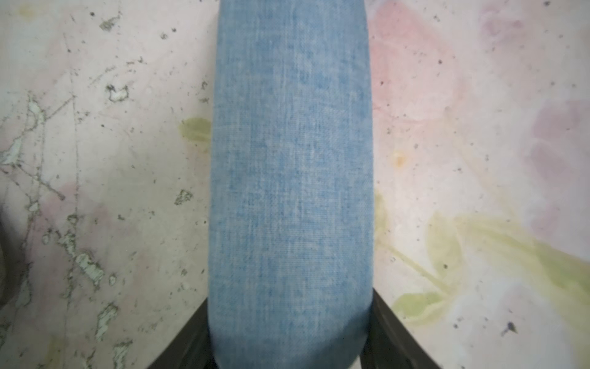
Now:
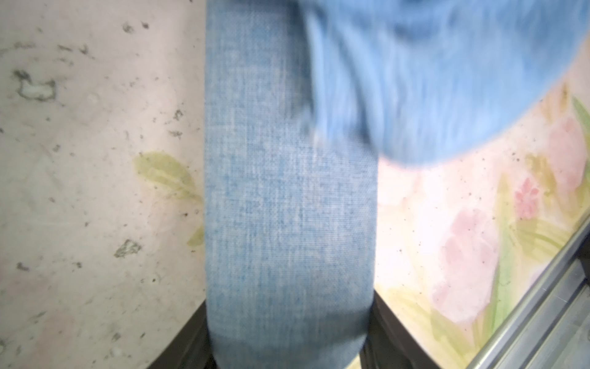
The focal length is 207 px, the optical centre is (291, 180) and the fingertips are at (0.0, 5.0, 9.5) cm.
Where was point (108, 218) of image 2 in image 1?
[167, 174]
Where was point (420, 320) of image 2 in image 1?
[518, 257]
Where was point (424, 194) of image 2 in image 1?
[475, 98]
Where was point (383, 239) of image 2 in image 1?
[430, 158]
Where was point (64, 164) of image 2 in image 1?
[137, 140]
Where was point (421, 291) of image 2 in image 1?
[508, 219]
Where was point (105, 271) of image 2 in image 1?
[170, 217]
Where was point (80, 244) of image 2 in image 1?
[152, 197]
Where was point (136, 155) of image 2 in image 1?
[180, 123]
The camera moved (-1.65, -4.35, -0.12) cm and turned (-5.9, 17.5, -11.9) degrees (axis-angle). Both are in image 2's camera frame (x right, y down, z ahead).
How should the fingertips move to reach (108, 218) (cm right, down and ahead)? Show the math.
Match in image 1: (167, 174)
Lens distortion: small
Corrected for the turn = (167, 174) rotated by (5.9, -17.5, 11.9) degrees = (63, 106)
Parallax in y = 106 - 218 = -112 px
Pixels from centre = 106 - 180 = -74 px
Depth = (focal length × move down - pixels from centre × move ahead) / parallax = (207 × (-4.35) - (-74) × (-0.12)) / (-112) = (-900.45 - 8.88) / (-112) = -909.33 / (-112) = 8.1 cm
Right of the camera = (x - centre x) × depth / focal length = (108 - 291) × 8.1 / 207 = -7.2 cm
Down from the camera = (y - centre y) × depth / focal length = (218 - 180) × 8.1 / 207 = 1.5 cm
Offset = (right, down, depth) - fingertips = (-7.2, 1.5, 8.1) - (0.0, 5.0, 9.5) = (-7.2, -3.5, -1.4) cm
Between the fingers? no
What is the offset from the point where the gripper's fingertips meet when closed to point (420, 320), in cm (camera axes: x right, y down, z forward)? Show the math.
Match in image 1: (518, 257)
Lens distortion: small
Corrected for the turn = (518, 257) rotated by (5.9, -17.5, 11.9) degrees = (394, 249)
Parallax in y = 249 - 320 = -71 px
Pixels from centre = 249 - 180 = 69 px
Depth = (focal length × move down - pixels from centre × move ahead) / parallax = (207 × (-4.35) - 69 × (-0.12)) / (-71) = (-900.45 - (-8.28)) / (-71) = -892.17 / (-71) = 12.6 cm
Right of the camera ≈ 7.9 cm
Down from the camera ≈ 8.0 cm
Offset = (right, down, depth) - fingertips = (7.9, 8.0, 12.6) - (0.0, 5.0, 9.5) = (7.9, 3.0, 3.1) cm
Between the fingers? no
